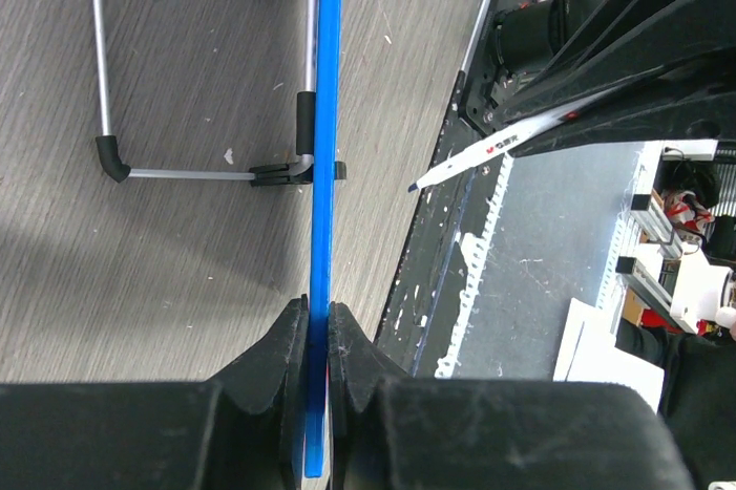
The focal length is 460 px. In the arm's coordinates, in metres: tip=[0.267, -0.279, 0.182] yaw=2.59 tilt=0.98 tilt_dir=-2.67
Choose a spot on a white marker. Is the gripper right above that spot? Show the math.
White marker: pixel (527, 128)
Going straight down, the gripper lands at: (153, 266)
Gap right in the image ~ 0.112 m
Gap up in the image ~ 0.069 m
Image right, in the arm's axes = (cos(yaw), sin(yaw)) = (cos(2.59), sin(2.59)) = (-0.852, 0.524)
Image up, in the arm's axes = (-sin(yaw), cos(yaw)) = (-0.524, -0.852)
Move = gap right * image right + gap up * image up = 0.112 * (-0.852, 0.524) + 0.069 * (-0.524, -0.852) = (-0.132, 0.000) m
New position = tip + move = (0.267, -0.279) + (-0.132, 0.000) = (0.135, -0.279) m
Distance to move = sqrt((-0.132)**2 + 0.000**2) = 0.132 m
Lined up (within 0.02 m)? 0.132 >= 0.02, so no
